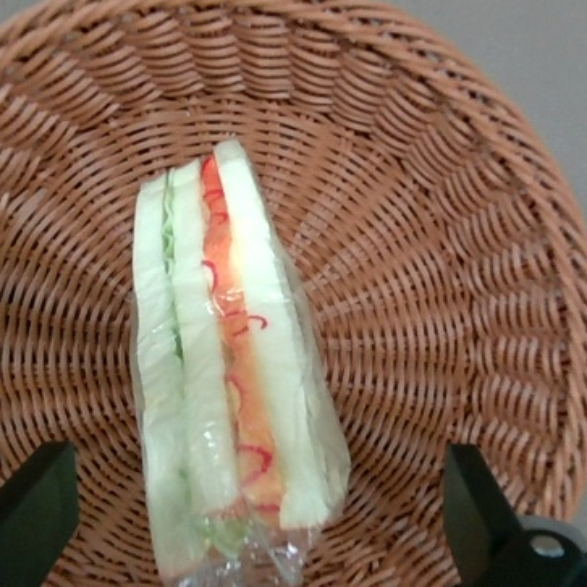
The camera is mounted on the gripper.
**Quick sanity check: is the basket at (469, 264) closer than 30 centimeters to the end effector tips? Return a boolean.**
True

**In 3D, how far are the fingertips from the sandwich wrap at (223, 576)? Give it in centimeters.**
3.2 centimeters.

